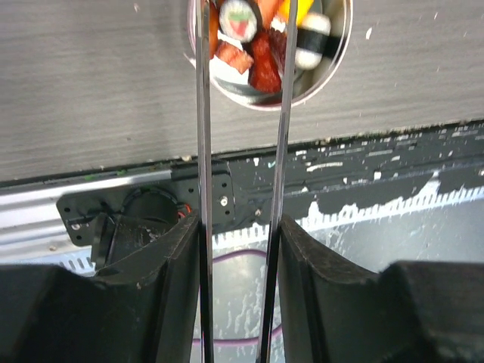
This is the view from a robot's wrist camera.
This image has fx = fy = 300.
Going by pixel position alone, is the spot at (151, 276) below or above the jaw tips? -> below
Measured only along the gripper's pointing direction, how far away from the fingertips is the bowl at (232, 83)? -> 19.2 cm
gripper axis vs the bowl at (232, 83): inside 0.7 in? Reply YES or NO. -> NO
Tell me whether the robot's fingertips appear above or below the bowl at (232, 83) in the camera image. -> below
